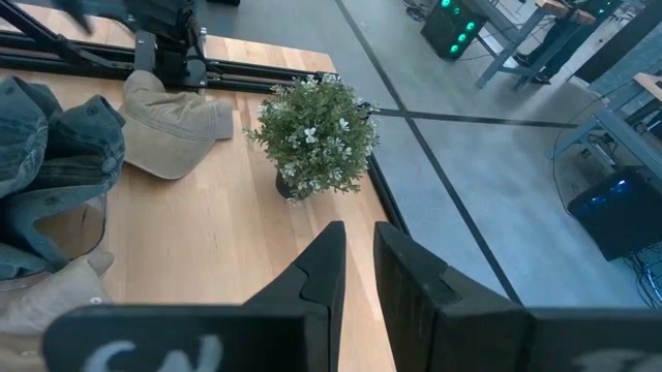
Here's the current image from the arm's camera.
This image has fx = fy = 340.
Operator: Depth to the small potted plant @ x=313, y=134, please. Give it in m.
Robot: 0.45
Operator: What is the depth value of the point at x=543, y=244, in m?
Robot: 2.11
Operator: What's the depth of the point at x=613, y=72 in this frame, in m?
Robot: 3.30
Operator: how far away is the point at x=642, y=211 from the camera in this shot
Give it in m.
Robot: 1.91
Operator: The point at x=525, y=221 vs the point at x=40, y=324: is the first one nearer the camera? Reply YES or NO.
Robot: NO
Operator: How far back from the lens is the point at x=517, y=241, in m?
Robot: 2.04
Operator: Judging from the image, how far is the point at x=613, y=72 from the small potted plant @ x=313, y=134, in m?
Robot: 4.17
Operator: Find the real distance, not the image one, between the point at x=610, y=295 and the point at x=517, y=241. Give it in m.
Robot: 0.65
